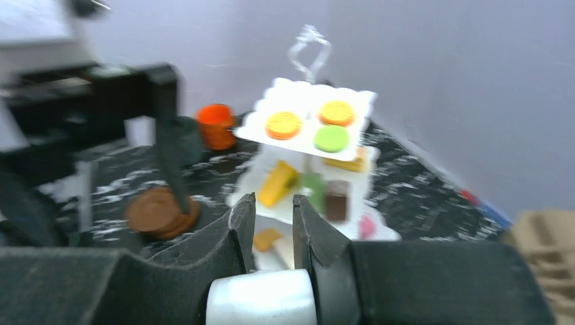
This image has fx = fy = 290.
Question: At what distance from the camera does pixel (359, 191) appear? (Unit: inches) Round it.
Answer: 18 inches.

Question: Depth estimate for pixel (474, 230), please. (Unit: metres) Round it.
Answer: 0.55 metres.

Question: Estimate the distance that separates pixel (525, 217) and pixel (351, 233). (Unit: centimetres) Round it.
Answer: 21 centimetres.

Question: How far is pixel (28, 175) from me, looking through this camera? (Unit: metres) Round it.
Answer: 0.21 metres.

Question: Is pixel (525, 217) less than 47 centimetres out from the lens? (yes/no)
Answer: Yes.

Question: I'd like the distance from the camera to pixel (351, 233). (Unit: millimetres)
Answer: 396 millimetres.

